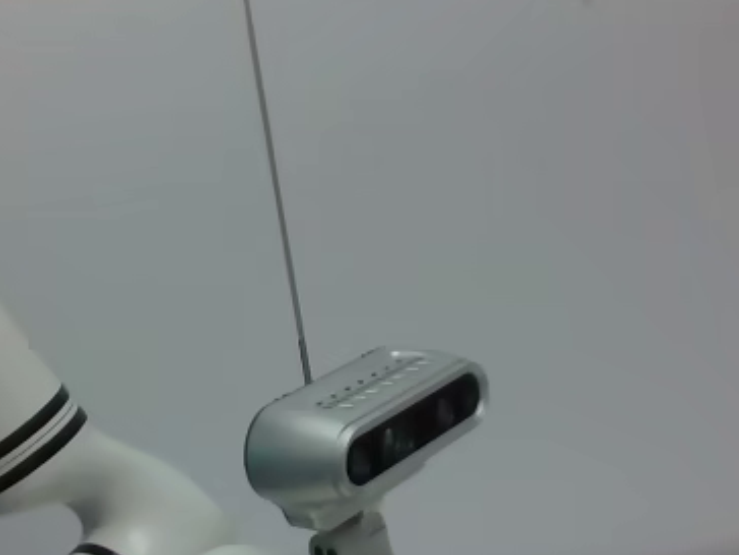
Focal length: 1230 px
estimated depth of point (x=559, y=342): 0.910 m.
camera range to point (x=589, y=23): 0.910 m.
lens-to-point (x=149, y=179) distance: 0.843 m.
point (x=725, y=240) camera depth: 0.937 m.
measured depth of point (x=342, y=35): 0.872 m.
